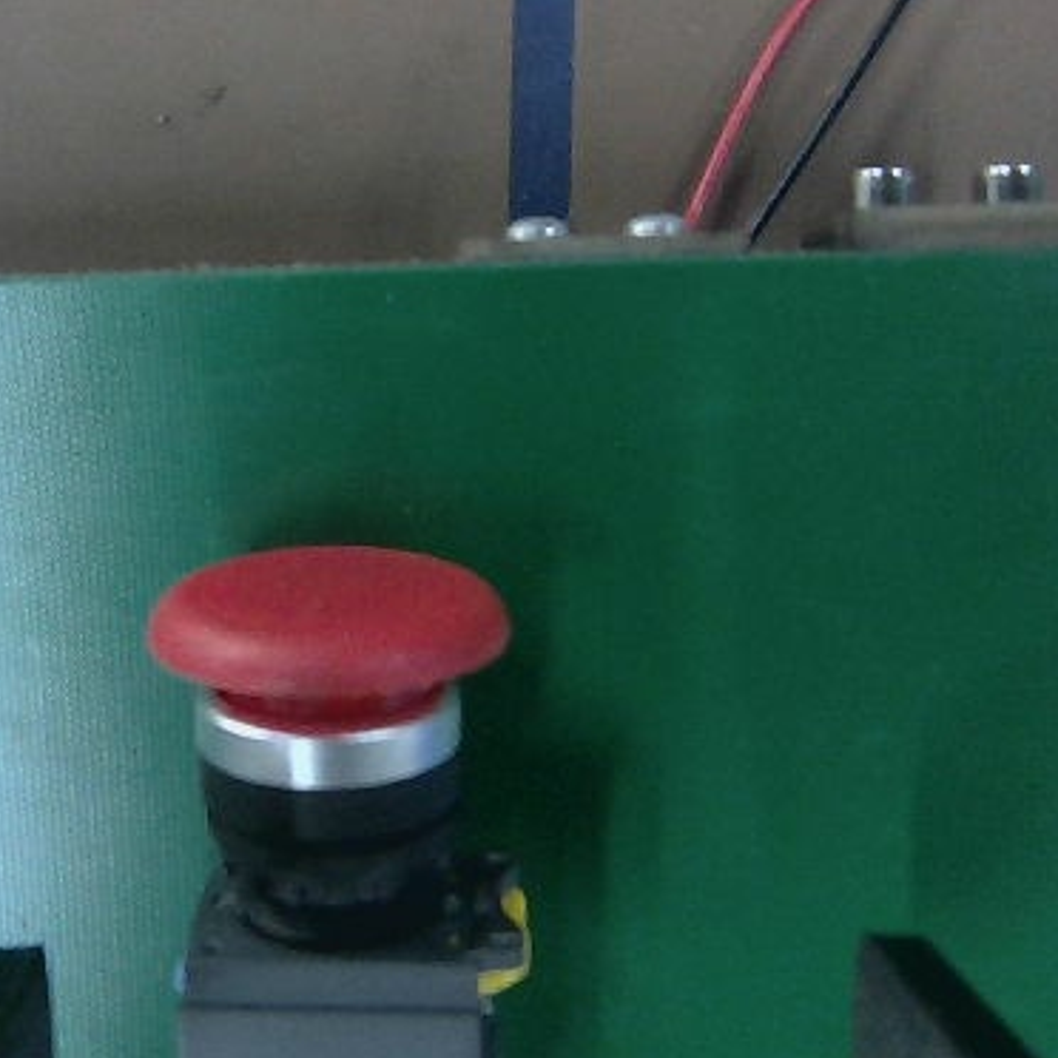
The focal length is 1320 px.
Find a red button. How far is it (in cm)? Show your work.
Pixel: (300, 629)
Edges: (149, 629), (507, 629)
Size in the image = 507 - 149 = 358 px
Physical size ≈ 4.0 cm
Distance from the camera = focal length · physical size / size in the image = 1320 · 4.0 / 358 = 14.7 cm
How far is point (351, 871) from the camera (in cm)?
14.4
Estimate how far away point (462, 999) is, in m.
0.143
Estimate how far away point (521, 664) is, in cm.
16.5
